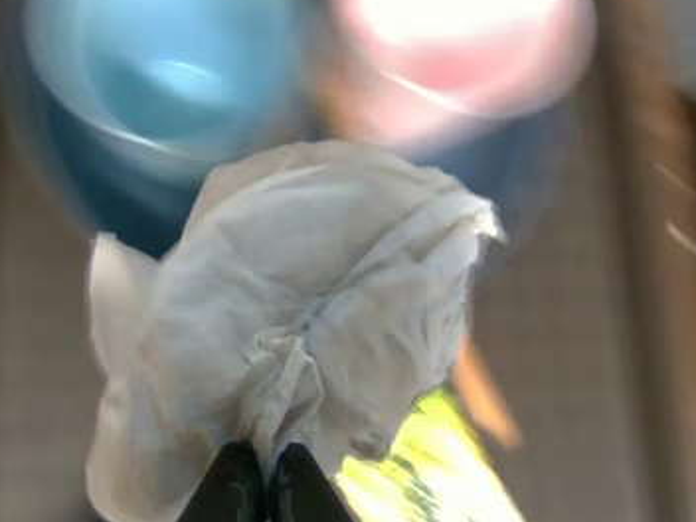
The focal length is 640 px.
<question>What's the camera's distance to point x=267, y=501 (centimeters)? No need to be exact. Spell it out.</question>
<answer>Nine centimetres.</answer>
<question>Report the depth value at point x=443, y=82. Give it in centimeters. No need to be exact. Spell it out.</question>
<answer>Twenty-one centimetres.</answer>
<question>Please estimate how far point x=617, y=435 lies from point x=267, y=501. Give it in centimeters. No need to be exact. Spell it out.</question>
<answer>Twenty-five centimetres.</answer>
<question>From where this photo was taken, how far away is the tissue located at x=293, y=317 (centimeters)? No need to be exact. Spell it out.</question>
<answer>Ten centimetres.</answer>
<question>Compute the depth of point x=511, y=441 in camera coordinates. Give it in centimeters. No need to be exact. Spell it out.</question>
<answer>Twenty-nine centimetres.</answer>
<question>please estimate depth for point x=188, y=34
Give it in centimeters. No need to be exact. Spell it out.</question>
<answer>Twenty centimetres.</answer>
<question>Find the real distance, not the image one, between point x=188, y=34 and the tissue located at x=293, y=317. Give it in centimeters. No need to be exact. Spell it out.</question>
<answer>Thirteen centimetres.</answer>
